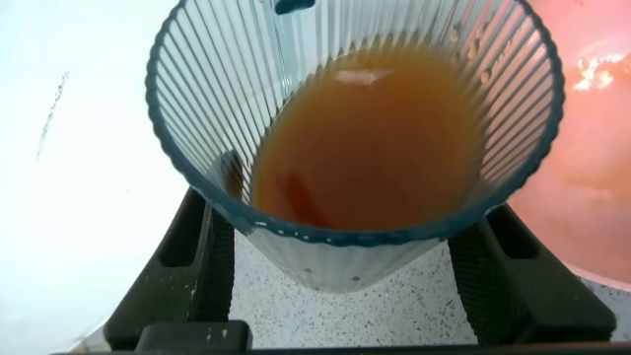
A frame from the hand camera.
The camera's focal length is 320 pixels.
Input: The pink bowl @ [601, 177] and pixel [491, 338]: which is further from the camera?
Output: The pink bowl @ [601, 177] sits farther back.
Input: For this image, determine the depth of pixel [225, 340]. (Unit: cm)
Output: It's roughly 6 centimetres from the lens.
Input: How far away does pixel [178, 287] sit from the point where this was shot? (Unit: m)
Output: I'd say 0.07 metres.
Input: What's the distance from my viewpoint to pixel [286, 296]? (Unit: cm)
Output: About 35 centimetres.
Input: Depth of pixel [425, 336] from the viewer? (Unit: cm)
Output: I'd say 24 centimetres.
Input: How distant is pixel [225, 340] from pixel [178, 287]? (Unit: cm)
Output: Somewhere around 2 centimetres.
